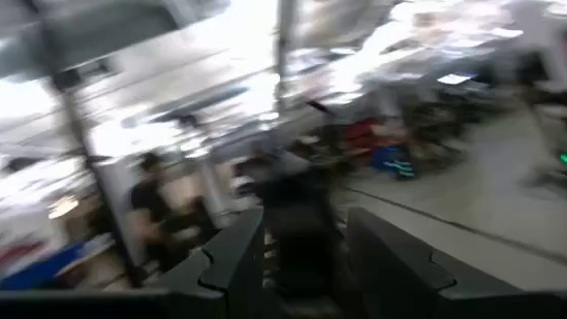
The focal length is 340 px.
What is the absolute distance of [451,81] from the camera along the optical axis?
17.574ft

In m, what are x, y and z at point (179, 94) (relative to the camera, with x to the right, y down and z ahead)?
(-1.355, -0.845, 4.336)

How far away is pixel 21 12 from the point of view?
2200mm

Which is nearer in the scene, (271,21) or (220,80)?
(271,21)

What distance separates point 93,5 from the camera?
224.6cm

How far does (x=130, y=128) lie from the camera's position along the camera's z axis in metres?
4.297

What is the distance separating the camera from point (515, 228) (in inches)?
115.52

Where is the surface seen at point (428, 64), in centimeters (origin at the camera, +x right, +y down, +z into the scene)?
(227.9, -149.8, 531.4)

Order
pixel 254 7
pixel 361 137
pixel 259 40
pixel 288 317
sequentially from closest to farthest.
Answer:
pixel 288 317, pixel 254 7, pixel 259 40, pixel 361 137

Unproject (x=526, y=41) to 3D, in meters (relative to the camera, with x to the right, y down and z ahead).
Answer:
(2.549, -1.236, 3.541)

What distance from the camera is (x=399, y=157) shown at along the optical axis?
5.683m

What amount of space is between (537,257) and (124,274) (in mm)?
2814

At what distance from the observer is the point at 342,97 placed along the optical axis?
5.534m

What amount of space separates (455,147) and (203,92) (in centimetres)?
413.0

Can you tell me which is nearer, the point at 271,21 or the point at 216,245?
the point at 216,245

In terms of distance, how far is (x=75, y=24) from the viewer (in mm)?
2294

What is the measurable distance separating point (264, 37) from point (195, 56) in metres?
0.813

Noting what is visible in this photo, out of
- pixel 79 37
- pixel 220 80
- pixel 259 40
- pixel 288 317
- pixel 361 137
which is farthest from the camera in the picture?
pixel 361 137

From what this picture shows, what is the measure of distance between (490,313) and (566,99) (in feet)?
13.693

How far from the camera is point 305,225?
318 millimetres

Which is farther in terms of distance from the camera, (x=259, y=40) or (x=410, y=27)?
(x=410, y=27)

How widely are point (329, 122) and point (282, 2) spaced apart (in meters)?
2.686

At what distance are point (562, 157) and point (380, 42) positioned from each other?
2719mm
